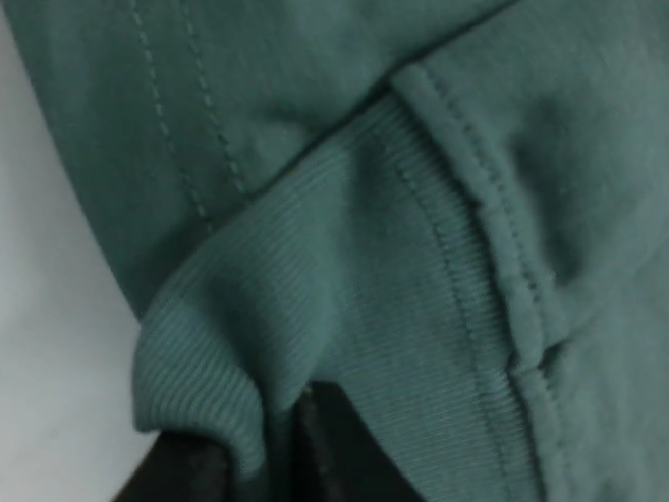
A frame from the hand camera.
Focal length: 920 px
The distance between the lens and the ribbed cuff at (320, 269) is 0.117 metres.
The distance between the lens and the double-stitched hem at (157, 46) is 0.110 metres.
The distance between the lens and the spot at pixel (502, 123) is 0.120 metres.
